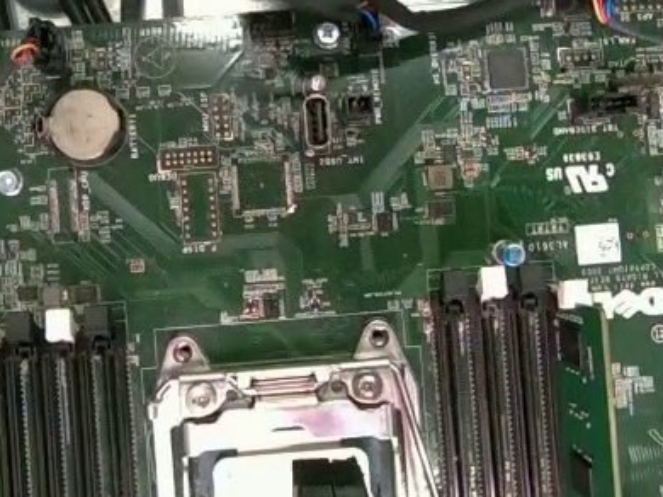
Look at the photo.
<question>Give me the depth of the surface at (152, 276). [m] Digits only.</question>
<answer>0.191</answer>
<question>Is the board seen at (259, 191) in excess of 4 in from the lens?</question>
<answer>yep</answer>
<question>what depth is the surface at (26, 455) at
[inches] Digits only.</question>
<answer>7.4</answer>
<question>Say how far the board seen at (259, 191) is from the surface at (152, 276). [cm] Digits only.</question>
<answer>3.9</answer>
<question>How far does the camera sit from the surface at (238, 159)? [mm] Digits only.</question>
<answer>192</answer>
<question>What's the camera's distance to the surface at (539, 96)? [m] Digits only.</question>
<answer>0.199</answer>
